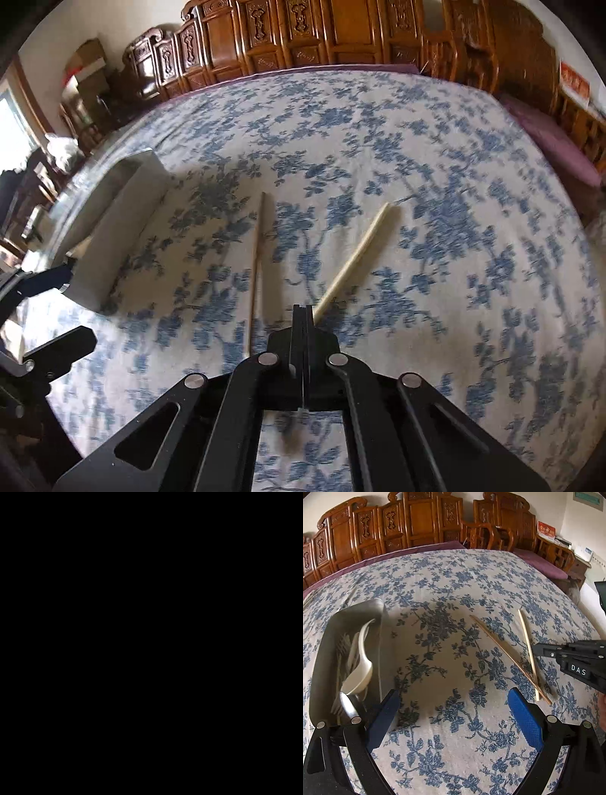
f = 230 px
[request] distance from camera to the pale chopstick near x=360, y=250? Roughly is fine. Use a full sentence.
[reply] The range from the camera to the pale chopstick near x=360, y=250 is 16 cm.
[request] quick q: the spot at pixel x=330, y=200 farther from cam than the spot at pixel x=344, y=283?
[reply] Yes.
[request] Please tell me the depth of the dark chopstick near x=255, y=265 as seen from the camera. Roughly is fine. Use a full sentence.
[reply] The range from the camera to the dark chopstick near x=255, y=265 is 18 cm.
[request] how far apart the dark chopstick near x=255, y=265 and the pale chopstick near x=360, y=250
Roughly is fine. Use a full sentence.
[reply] The direct distance between the dark chopstick near x=255, y=265 and the pale chopstick near x=360, y=250 works out to 8 cm.
